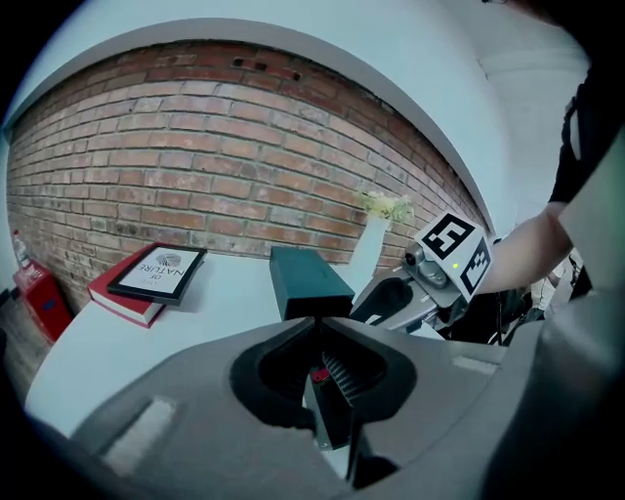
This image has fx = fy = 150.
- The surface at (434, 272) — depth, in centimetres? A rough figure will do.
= 14
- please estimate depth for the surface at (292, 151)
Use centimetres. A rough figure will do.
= 41
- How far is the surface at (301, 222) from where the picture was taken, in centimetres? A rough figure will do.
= 51
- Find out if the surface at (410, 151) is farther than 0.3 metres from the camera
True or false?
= true
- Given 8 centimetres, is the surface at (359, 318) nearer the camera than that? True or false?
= false
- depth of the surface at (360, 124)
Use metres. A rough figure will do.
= 0.44
